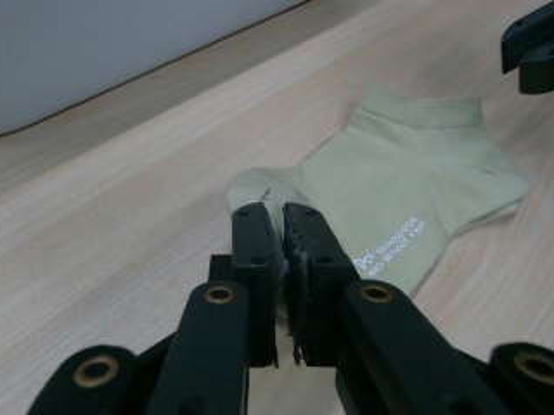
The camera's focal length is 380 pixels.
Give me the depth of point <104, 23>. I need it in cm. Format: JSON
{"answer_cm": 16.8}
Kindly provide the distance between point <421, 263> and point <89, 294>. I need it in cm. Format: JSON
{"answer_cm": 14.7}
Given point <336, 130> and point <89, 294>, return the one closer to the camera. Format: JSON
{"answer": "point <89, 294>"}
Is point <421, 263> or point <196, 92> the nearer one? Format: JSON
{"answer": "point <421, 263>"}
